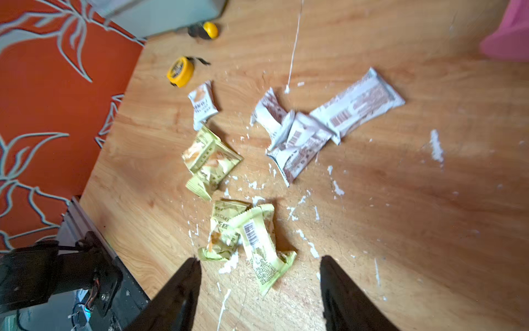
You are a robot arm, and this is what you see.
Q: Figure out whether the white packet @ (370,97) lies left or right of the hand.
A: To center on the white packet @ (370,97), the arm must translate right.
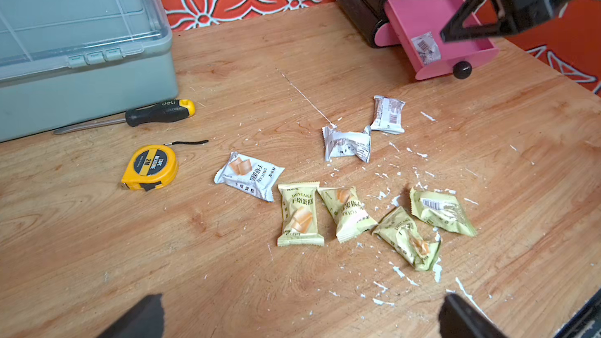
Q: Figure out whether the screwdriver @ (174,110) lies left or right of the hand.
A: To center on the screwdriver @ (174,110), the arm must translate left.
